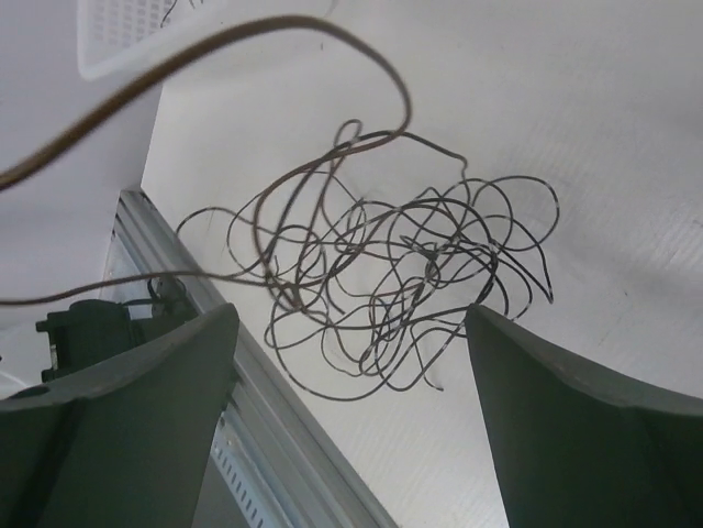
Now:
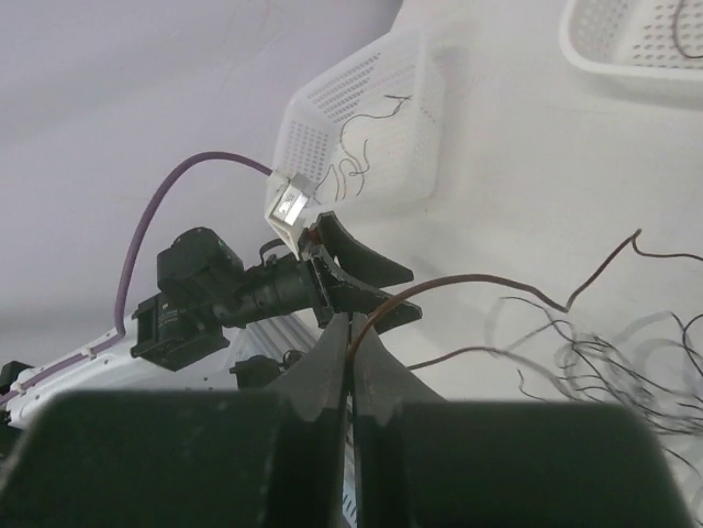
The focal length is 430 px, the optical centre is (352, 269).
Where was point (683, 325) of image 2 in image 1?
out of view
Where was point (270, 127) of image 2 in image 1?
out of view
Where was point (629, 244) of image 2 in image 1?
out of view
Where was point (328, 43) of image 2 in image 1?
out of view
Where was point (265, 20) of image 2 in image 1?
out of view
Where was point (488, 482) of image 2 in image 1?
on the gripper
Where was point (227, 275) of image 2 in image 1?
moved
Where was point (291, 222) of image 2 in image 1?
moved
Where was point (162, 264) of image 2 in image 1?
moved
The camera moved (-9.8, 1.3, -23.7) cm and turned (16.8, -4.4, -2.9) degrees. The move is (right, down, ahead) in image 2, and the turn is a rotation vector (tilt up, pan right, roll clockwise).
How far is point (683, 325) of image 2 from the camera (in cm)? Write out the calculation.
Match in image 1: out of view, so can't triangulate
Estimated depth ≈ 37.5 cm
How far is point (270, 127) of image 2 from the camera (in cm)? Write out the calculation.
Match in image 1: out of view, so can't triangulate
Estimated depth ≈ 82.5 cm
